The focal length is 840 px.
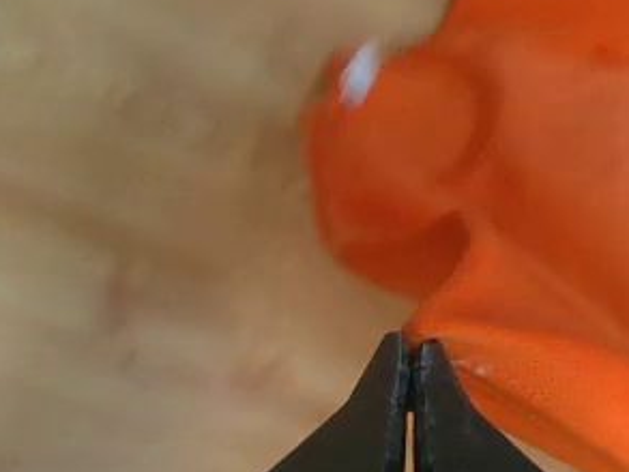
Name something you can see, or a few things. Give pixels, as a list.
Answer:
- orange t-shirt (574, 219)

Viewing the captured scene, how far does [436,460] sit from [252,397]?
398mm

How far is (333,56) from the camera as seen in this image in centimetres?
51.7

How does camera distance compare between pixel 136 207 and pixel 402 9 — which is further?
pixel 402 9

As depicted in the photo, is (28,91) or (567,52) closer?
(28,91)

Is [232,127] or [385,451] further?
[232,127]

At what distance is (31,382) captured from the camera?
427 millimetres

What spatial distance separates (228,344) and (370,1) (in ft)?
0.762

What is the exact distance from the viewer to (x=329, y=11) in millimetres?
518

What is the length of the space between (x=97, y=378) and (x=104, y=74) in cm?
15.8

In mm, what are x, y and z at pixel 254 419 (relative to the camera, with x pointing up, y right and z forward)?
(-104, -33, 479)

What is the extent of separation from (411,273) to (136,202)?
151 mm

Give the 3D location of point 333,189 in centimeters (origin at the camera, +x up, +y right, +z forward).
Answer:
(2.5, 1.2, 46.4)

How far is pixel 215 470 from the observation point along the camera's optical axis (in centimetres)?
46.7

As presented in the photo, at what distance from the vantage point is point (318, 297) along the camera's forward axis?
0.502m

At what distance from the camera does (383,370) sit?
0.127m

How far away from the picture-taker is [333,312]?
0.506 meters

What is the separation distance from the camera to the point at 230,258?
1.569ft
